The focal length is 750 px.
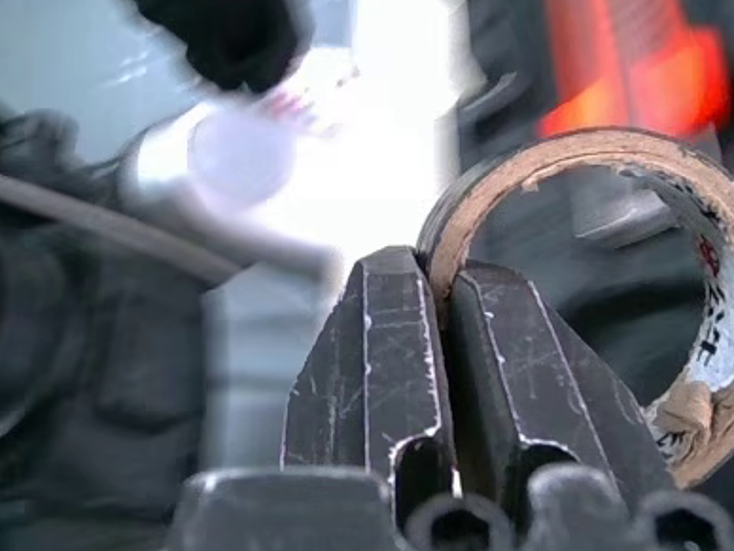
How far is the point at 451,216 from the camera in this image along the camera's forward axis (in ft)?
0.282

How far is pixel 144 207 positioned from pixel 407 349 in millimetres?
343

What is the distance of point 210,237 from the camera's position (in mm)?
390

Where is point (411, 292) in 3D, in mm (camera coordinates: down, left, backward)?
(2, -5, -80)

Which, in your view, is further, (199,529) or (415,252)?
(415,252)

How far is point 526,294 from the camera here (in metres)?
0.080

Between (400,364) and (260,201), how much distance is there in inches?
13.34

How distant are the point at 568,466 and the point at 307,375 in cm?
2.9

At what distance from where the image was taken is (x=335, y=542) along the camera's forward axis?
5.1 cm

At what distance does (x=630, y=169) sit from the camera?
0.290 ft

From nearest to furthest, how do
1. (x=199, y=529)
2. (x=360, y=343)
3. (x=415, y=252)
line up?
(x=199, y=529)
(x=360, y=343)
(x=415, y=252)

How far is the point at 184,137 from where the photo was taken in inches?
15.07

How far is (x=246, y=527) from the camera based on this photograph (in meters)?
0.052

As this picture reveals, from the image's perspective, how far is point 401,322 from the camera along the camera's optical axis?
0.242ft

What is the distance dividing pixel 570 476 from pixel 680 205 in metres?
0.051

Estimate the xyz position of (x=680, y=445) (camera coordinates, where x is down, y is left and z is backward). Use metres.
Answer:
(0.021, -0.039, -0.092)

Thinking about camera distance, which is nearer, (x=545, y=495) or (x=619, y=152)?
(x=545, y=495)

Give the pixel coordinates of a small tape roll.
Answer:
(689, 317)
